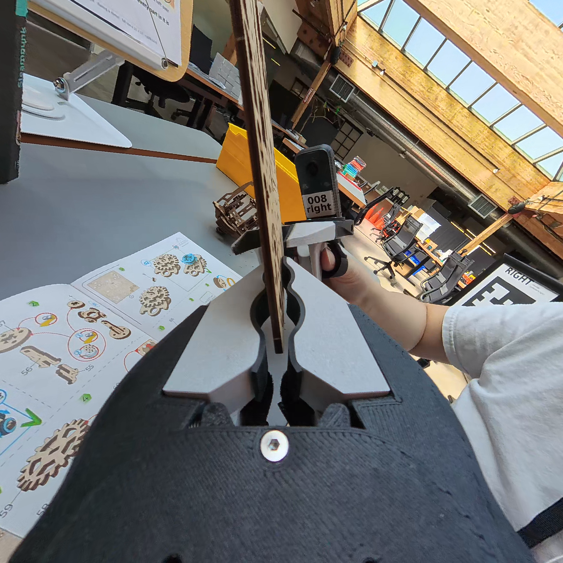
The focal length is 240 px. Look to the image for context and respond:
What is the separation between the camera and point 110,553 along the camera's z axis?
38mm

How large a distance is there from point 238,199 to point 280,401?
0.921 feet

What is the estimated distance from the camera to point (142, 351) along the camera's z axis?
17.2cm

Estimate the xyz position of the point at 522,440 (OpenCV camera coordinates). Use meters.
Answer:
(0.245, 0.161, 0.240)

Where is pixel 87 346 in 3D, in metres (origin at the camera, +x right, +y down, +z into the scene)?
(-0.124, 0.041, 0.152)

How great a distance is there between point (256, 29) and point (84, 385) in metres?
0.191

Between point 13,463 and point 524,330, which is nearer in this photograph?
point 13,463

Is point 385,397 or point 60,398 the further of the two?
point 60,398

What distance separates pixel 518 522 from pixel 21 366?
1.323ft

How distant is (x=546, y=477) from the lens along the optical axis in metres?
0.213

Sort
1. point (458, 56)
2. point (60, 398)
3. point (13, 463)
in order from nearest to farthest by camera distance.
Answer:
point (13, 463)
point (60, 398)
point (458, 56)

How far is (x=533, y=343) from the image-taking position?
0.934 ft

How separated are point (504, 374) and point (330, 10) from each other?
23.154 feet

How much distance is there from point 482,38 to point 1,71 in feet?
15.610

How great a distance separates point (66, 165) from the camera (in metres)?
0.282

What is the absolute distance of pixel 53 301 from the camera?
0.523 ft

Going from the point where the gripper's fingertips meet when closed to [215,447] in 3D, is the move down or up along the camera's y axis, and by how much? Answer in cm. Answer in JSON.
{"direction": "down", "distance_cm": 5.0}

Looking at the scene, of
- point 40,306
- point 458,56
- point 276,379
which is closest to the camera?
point 40,306

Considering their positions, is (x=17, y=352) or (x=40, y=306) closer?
(x=17, y=352)

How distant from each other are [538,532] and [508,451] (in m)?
0.061

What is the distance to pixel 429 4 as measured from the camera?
2928 mm

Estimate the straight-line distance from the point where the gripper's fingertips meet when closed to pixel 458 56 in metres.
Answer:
7.248

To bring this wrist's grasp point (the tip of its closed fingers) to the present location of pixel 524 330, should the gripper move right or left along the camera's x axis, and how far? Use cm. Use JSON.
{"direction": "right", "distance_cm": 31.9}

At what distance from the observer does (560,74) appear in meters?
2.800

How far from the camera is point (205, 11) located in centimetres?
416.2

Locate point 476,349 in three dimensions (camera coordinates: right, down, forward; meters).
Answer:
(0.278, 0.097, 0.337)

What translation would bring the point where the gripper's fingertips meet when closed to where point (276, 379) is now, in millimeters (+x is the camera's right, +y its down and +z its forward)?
(-4, 116, 91)
